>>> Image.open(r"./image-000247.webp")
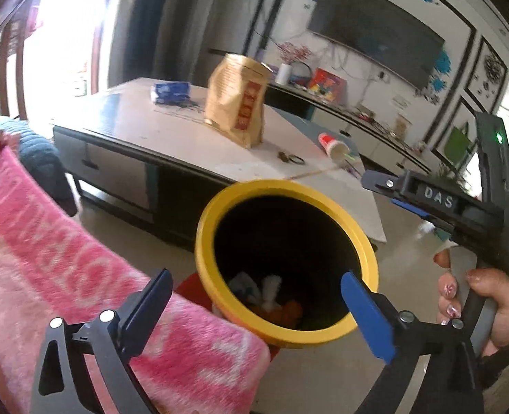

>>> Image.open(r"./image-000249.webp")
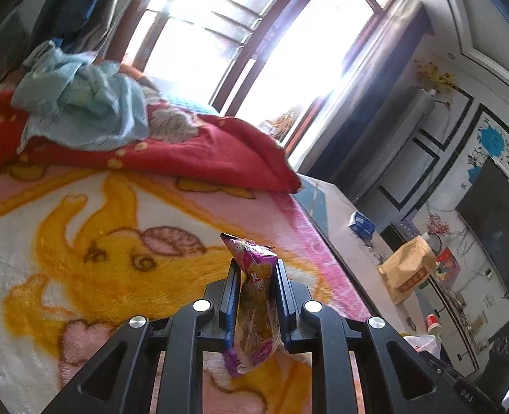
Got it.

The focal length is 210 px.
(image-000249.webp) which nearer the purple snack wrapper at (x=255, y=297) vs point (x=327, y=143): The purple snack wrapper at (x=255, y=297)
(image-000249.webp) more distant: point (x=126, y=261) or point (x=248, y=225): Point (x=248, y=225)
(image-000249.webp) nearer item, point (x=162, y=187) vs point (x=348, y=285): Point (x=162, y=187)
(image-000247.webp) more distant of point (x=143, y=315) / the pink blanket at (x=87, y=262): The pink blanket at (x=87, y=262)
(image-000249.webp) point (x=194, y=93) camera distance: 133.0 centimetres
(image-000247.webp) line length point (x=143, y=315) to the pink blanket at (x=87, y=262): 11.0 centimetres
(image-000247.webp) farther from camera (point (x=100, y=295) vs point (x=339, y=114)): Point (x=339, y=114)
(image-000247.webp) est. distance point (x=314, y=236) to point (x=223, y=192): 19.5 centimetres
